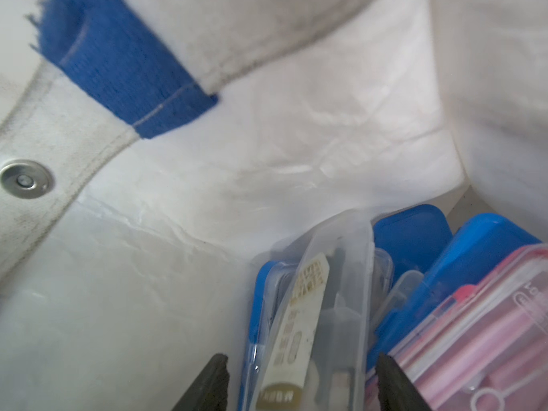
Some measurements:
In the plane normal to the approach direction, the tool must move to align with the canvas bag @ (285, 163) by 6 mm left and 61 mm up.
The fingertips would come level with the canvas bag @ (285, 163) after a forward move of 25 mm.
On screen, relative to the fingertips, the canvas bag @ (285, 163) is higher.
